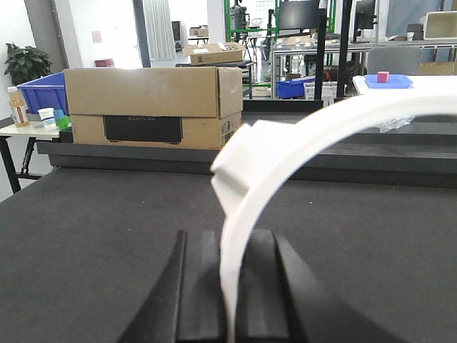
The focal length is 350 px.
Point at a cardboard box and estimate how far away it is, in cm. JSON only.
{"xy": [162, 107], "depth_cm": 97.9}
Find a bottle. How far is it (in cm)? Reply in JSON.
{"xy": [18, 105], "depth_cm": 170.2}
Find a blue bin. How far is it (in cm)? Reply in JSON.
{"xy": [45, 92], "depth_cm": 174.7}
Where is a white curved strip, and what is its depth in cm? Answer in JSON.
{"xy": [265, 151], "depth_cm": 8.7}
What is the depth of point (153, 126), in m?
1.007
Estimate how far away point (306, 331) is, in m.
0.063
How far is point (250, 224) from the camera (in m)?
0.087
